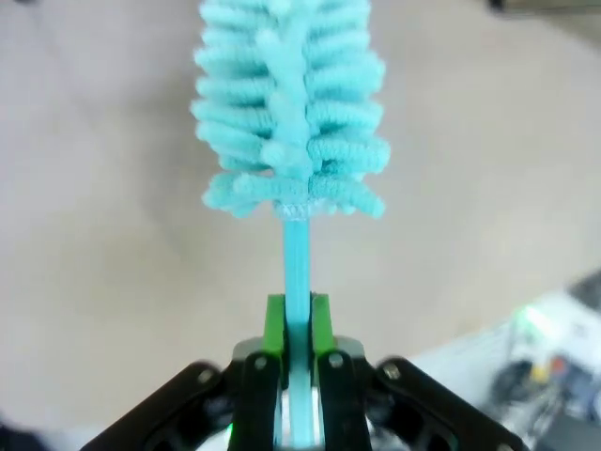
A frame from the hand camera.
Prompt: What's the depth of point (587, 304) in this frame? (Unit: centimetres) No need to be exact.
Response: Point (587, 304) sits about 57 centimetres away.

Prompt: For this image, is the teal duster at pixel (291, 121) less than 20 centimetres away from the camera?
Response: yes

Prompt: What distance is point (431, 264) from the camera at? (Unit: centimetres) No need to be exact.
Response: Maybe 33 centimetres.

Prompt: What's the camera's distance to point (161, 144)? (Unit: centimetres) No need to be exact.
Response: 21 centimetres from the camera.

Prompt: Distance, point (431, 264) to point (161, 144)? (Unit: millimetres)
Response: Straight line: 271 millimetres.

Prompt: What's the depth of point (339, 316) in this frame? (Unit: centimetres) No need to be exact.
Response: Somewhere near 32 centimetres.

